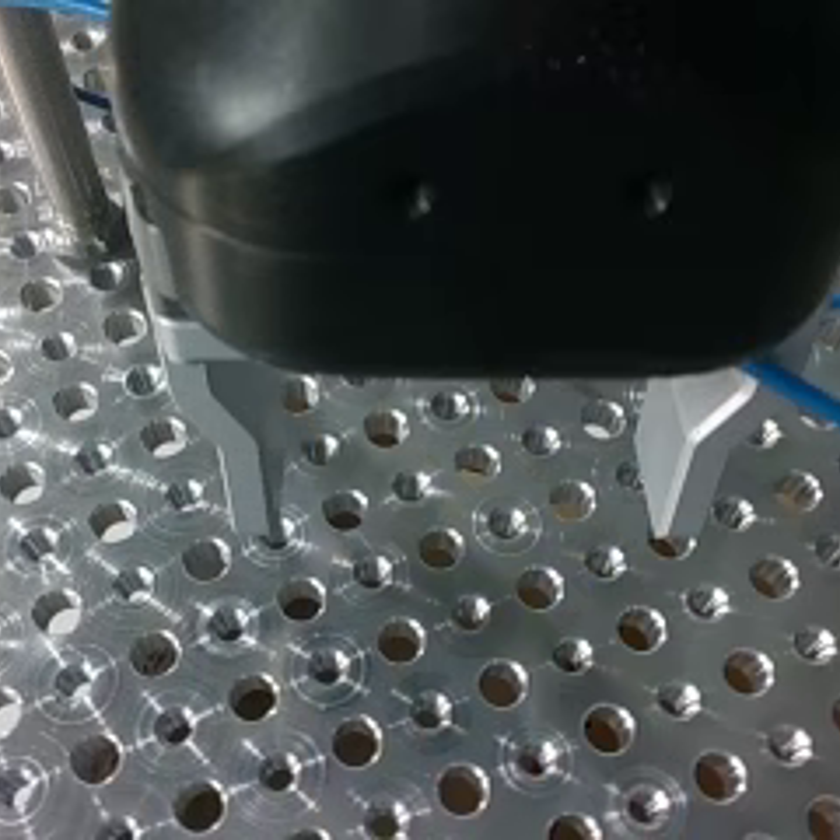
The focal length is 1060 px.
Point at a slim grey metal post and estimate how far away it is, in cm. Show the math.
Position in the image: (47, 134)
Opposite edges: (28, 142), (80, 123)
Size in pixels = sqrt((80 - 28)**2 + (142 - 123)**2) = 55 px
Physical size ~ 1.1 cm
Depth = focal length * physical size / size in pixels = 1060 * 1.1 / 55 = 21.2 cm
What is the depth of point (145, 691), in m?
0.191
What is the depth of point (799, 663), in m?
0.196
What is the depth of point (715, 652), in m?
0.196
